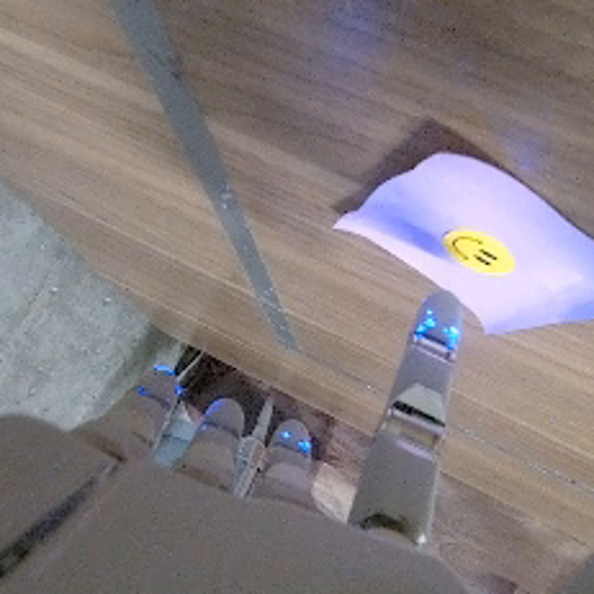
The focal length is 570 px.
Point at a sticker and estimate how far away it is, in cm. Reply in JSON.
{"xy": [474, 245], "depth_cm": 18.1}
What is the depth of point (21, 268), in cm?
48.9
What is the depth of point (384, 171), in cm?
17.2
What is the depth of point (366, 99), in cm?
14.7
